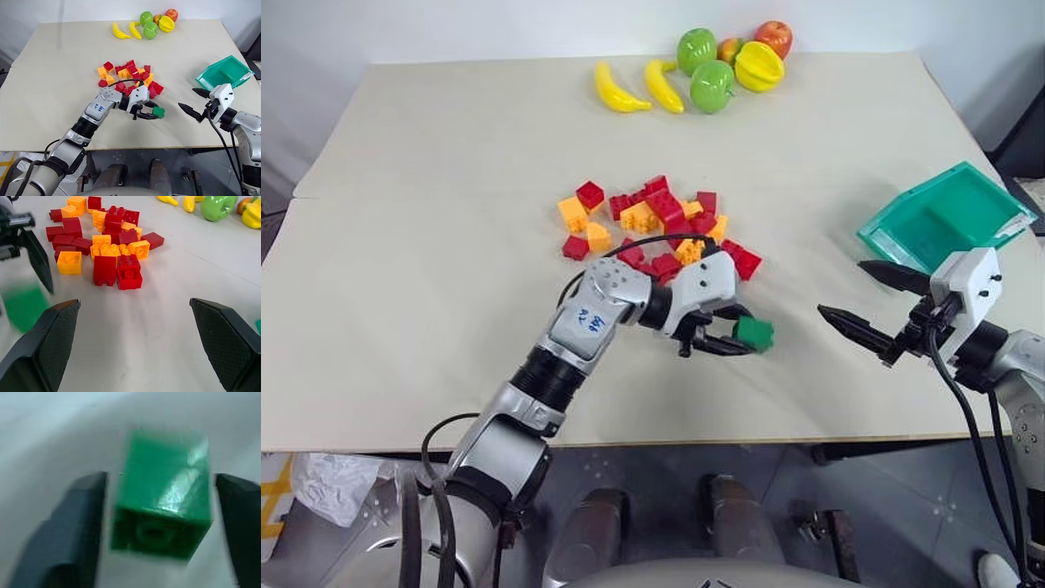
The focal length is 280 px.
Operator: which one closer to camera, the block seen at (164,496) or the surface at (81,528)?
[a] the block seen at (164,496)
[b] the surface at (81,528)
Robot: b
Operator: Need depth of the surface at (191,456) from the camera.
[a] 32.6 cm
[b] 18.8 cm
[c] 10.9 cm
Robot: c
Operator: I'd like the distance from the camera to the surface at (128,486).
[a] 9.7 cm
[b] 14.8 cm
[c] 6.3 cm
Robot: a
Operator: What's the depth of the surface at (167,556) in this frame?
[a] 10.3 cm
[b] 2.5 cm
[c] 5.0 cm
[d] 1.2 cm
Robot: a
